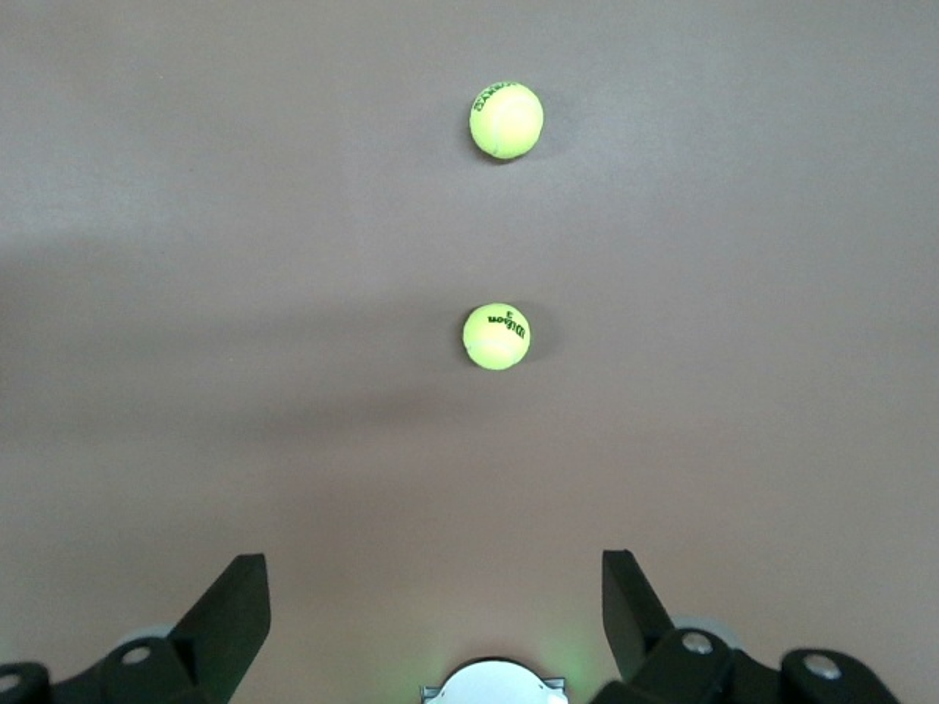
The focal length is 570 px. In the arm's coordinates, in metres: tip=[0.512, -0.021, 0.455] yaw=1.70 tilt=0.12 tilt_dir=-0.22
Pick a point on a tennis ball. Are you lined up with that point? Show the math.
Tennis ball: at (506, 116)
Spot straight below the gripper: (474, 319)
Gap right in the picture ≈ 0.031 m
Gap up in the picture ≈ 0.187 m
Picture right, in the arm's axes = (cos(yaw), sin(yaw)) = (cos(1.70), sin(1.70)) = (-0.129, 0.992)
Picture up, in the arm's axes = (-sin(yaw), cos(yaw)) = (-0.992, -0.129)
Move = gap right · picture right + gap up · picture up = 0.031 · (-0.129, 0.992) + 0.187 · (-0.992, -0.129) = (-0.190, 0.007) m
New position = tip + move = (0.512, -0.021) + (-0.190, 0.007) = (0.322, -0.014) m
Distance to move = √((-0.190)² + 0.007²) = 0.190 m
Lined up (within 0.02 m)? 0.190 ≥ 0.02, so no
